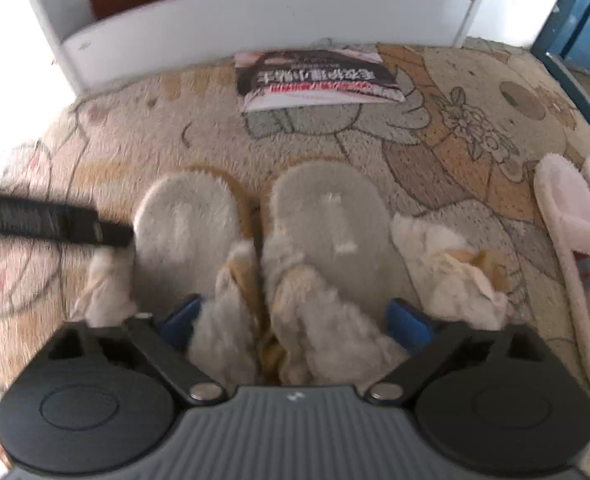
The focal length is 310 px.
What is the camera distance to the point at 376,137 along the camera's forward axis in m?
0.244

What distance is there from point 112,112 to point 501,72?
484 mm

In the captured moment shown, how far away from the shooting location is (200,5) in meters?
0.215

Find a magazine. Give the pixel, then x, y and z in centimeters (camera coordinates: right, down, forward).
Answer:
[315, 78], at (1.9, -15.3, 26.7)

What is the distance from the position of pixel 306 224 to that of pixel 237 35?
22.2cm

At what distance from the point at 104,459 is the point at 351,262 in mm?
142

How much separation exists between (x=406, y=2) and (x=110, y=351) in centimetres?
38.9

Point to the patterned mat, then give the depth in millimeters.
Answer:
(439, 155), 240 millimeters

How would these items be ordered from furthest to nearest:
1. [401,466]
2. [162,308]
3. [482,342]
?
1. [162,308]
2. [482,342]
3. [401,466]

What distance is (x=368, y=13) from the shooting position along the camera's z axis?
26.2 centimetres

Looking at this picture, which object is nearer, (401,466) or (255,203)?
(401,466)

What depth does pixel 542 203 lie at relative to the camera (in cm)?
21.5

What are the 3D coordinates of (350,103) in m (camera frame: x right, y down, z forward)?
(0.051, -0.123, 0.258)

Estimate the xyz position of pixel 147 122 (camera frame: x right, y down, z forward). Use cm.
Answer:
(-13.3, -10.5, 24.3)

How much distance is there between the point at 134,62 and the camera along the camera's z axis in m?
0.244

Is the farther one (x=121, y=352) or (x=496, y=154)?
(x=496, y=154)

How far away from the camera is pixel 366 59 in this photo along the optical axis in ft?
0.942

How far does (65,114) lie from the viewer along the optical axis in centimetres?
25.0

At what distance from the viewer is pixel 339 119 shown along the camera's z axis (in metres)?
0.249
